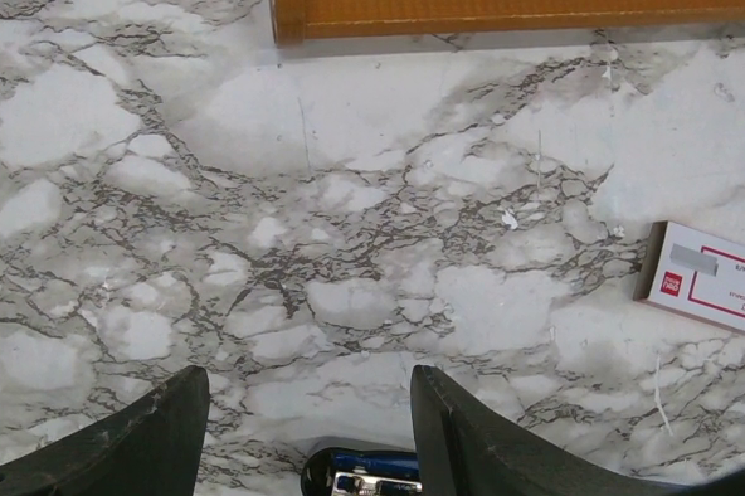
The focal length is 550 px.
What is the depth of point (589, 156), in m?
0.26
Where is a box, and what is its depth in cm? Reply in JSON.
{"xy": [712, 280], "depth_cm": 25.5}
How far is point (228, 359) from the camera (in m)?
0.24
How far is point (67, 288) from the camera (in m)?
0.23
